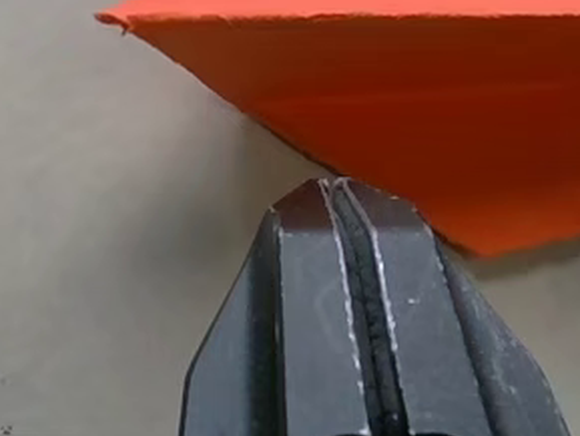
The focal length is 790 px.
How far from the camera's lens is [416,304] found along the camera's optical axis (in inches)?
2.68

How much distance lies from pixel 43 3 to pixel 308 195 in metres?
0.082

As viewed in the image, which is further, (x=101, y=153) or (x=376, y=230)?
(x=101, y=153)

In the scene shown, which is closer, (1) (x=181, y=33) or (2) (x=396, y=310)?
(2) (x=396, y=310)

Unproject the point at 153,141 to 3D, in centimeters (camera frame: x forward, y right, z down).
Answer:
(13.7, -2.4, -1.3)

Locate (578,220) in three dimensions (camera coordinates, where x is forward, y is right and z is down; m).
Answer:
(0.157, 0.056, 0.000)

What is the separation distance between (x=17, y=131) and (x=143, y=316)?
1.47 inches

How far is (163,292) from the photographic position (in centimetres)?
12.2

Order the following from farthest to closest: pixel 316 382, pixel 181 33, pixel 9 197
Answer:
pixel 9 197, pixel 181 33, pixel 316 382

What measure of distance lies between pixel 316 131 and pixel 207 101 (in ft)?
0.074

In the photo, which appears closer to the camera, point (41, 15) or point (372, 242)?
point (372, 242)

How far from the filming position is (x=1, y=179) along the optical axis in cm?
12.2

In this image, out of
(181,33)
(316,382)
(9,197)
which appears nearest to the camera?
(316,382)

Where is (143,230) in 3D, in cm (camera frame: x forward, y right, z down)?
(12.7, -2.4, 0.2)

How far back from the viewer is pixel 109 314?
11.8 cm

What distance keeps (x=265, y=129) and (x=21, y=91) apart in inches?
1.69

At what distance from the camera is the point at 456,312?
0.226 ft

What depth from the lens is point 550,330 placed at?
147 mm

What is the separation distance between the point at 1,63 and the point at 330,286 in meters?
0.087

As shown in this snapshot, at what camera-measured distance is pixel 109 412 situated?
4.34 inches

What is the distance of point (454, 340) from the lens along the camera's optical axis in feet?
0.216

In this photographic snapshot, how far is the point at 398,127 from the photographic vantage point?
137 mm

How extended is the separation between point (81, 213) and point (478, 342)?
7.7cm
